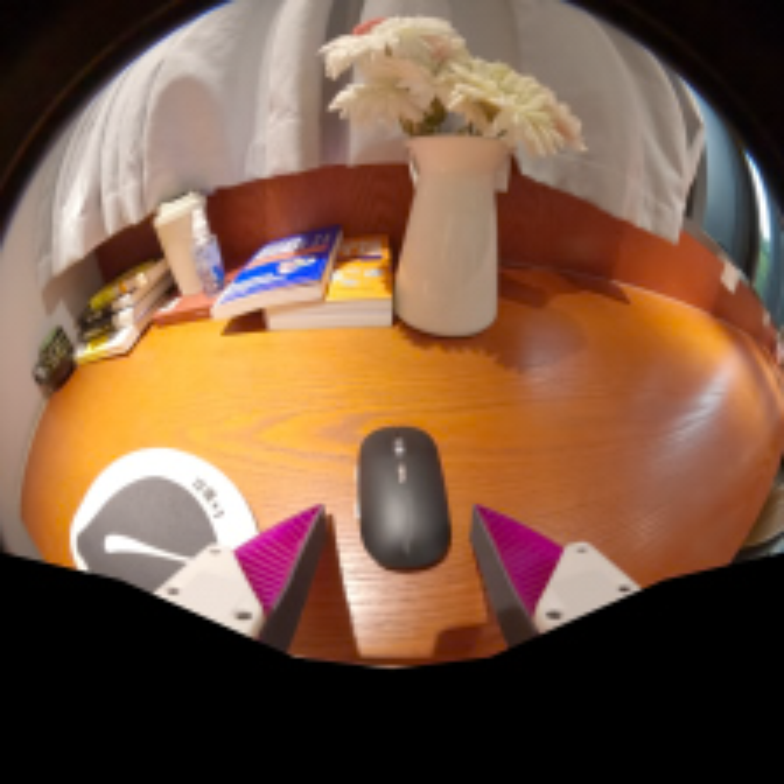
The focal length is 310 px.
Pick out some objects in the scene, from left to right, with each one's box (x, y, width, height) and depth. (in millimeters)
1. small spray bottle: [192, 206, 32, 88], 332 mm
2. blue book: [210, 224, 133, 94], 345 mm
3. yellow book: [266, 234, 126, 95], 337 mm
4. black computer mouse: [357, 427, 95, 143], 193 mm
5. white vase: [396, 136, 115, 200], 295 mm

